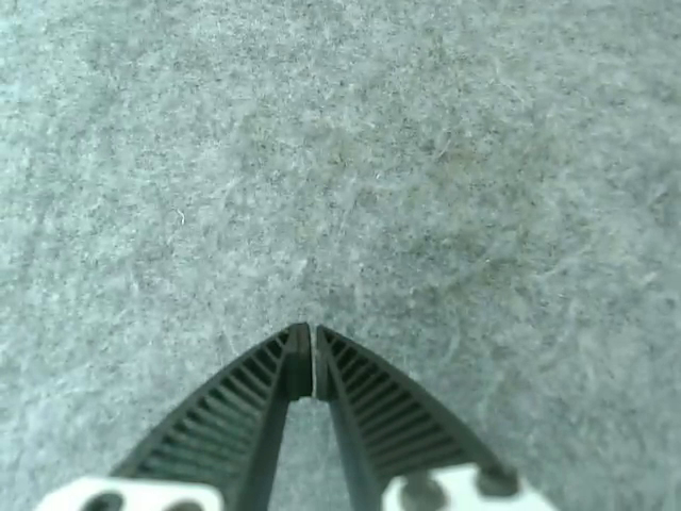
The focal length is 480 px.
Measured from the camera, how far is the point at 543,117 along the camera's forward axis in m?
0.190

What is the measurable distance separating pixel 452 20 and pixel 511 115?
0.163ft

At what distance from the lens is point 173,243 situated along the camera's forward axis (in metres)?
0.167

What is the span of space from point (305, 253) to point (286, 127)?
2.02 inches

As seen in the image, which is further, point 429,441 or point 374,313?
point 374,313

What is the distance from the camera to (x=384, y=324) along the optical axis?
0.532 ft

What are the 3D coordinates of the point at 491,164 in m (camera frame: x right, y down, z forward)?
(0.058, -0.035, 0.183)

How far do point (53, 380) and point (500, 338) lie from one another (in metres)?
0.145

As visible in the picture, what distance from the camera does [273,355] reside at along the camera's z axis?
11.9cm

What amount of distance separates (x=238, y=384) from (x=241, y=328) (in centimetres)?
5.8

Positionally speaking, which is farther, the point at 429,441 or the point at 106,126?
the point at 106,126

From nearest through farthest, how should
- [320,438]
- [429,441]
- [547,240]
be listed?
[429,441] → [320,438] → [547,240]

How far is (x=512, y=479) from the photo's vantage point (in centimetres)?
7.3

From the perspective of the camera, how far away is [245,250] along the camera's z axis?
0.168 meters

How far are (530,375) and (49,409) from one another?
0.153 m

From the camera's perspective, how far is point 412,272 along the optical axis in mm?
168

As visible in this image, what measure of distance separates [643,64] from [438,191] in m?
0.109

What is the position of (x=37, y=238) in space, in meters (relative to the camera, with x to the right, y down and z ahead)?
(-0.103, -0.006, 0.166)

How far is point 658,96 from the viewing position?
0.644 ft

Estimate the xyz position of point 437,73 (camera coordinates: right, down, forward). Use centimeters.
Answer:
(4.0, -7.3, 19.4)

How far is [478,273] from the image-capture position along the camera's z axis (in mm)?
169

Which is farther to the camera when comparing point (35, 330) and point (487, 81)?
point (487, 81)

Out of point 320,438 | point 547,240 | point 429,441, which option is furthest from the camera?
point 547,240
